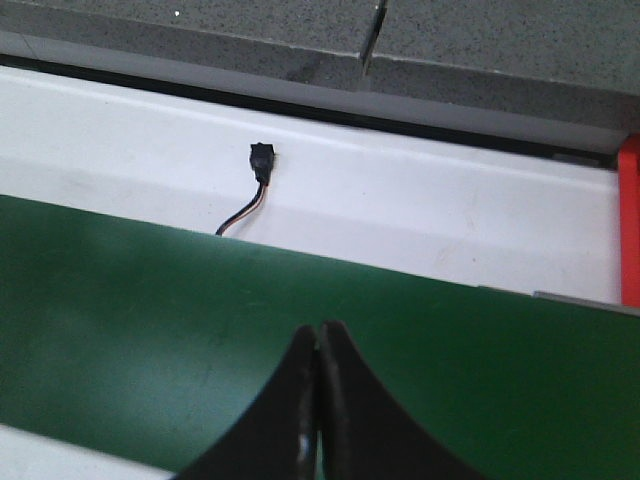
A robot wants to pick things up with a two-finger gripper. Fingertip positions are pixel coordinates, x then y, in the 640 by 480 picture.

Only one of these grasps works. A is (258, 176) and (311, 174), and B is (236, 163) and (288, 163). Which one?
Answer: B

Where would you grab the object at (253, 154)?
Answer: [[239, 166], [284, 166]]

